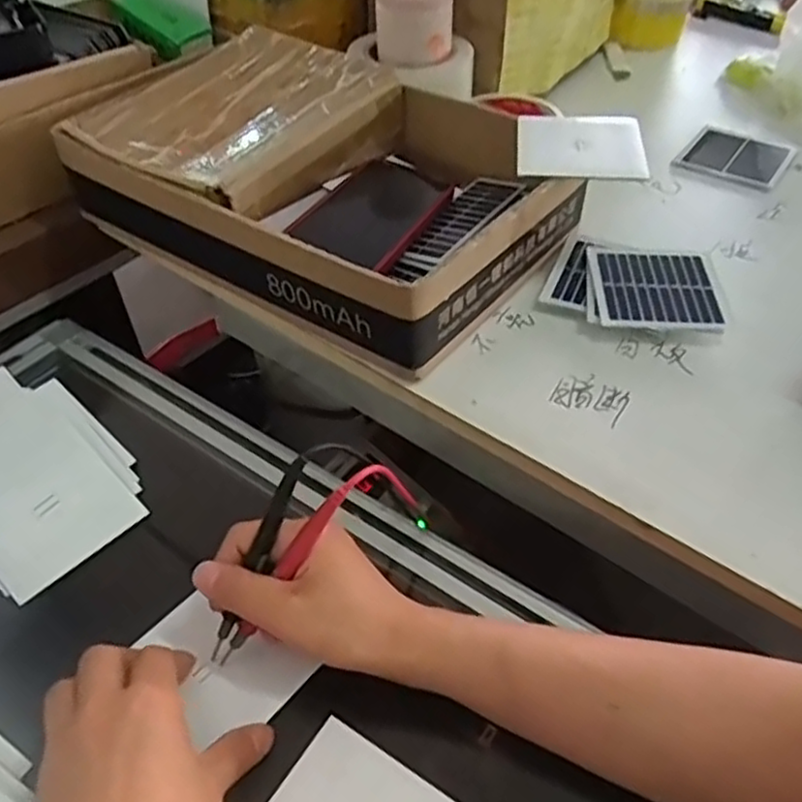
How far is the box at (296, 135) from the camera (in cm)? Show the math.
Opposite edges: (120, 94), (519, 283)
Physical size ≈ 34.7 cm
Size in pixels = √((519 − 120)² + (283 − 94)²) = 441 px
Focal length ≈ 710 px
Depth = focal length × physical size ÷ size in pixels = 710 × 34.7 ÷ 441 = 55.9 cm
